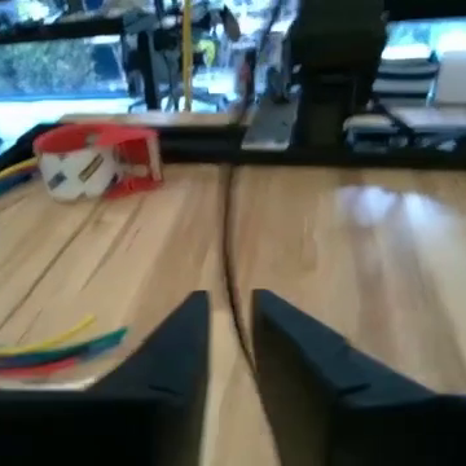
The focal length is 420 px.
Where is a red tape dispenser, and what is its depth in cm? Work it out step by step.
Position in the image: (97, 157)
Opposite edges: (40, 164), (160, 157)
Apparent size = sqrt((160 - 40)^2 + (164 - 157)^2) = 120 px
Actual size: about 12.4 cm
Distance = focal length * actual size / apparent size = 420 * 12.4 / 120 = 43.4 cm
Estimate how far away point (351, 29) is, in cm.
36.4
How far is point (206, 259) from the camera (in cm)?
34.5
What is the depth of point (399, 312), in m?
0.276
